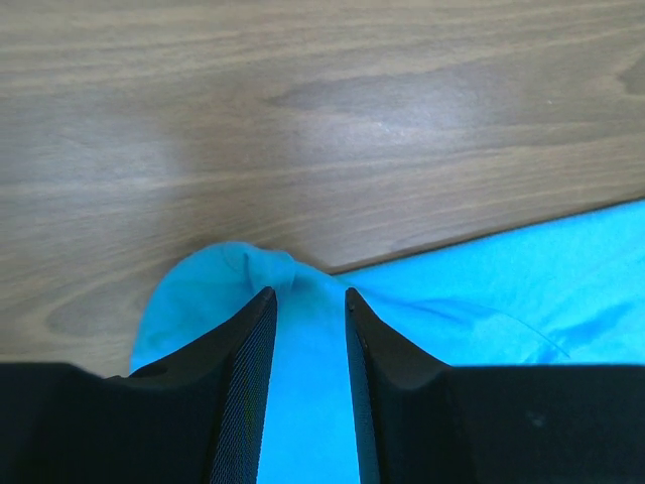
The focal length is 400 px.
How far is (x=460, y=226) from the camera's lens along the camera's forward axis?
203mm

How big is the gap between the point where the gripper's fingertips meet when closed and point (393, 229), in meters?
0.065

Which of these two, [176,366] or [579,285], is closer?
[176,366]

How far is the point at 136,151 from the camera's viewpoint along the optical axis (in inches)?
6.03

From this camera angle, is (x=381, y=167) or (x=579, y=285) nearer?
(x=381, y=167)

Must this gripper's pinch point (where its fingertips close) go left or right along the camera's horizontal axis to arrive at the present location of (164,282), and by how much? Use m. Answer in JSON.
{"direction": "left", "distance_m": 0.061}

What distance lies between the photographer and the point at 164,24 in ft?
0.478

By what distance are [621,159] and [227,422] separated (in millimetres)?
253

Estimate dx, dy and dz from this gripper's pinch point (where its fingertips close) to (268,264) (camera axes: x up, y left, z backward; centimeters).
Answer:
(1.1, 1.8, -2.2)

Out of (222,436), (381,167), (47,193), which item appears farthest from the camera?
(381,167)

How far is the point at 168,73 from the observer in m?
0.150

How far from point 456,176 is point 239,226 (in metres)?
0.108

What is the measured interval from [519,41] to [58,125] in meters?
0.204

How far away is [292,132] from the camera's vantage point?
168mm

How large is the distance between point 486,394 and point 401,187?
6.42 inches

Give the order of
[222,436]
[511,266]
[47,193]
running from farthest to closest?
1. [511,266]
2. [47,193]
3. [222,436]

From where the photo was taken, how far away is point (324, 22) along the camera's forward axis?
161mm

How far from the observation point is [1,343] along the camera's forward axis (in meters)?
0.155

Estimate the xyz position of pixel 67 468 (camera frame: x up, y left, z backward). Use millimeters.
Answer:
(-20, 24, -36)

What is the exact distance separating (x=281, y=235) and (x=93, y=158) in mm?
80

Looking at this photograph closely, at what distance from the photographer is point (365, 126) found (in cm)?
17.6

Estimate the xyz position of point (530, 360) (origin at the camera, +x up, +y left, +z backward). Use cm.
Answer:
(-6.6, -12.0, -22.9)

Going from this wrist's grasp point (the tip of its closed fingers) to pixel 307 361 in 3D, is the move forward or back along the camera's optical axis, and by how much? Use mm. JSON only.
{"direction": "forward", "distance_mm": 41}

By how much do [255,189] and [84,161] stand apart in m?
0.066

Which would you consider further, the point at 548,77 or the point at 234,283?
the point at 548,77

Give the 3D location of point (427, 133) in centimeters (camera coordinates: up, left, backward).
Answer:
(5.3, -4.8, -18.6)

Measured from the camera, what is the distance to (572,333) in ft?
0.770
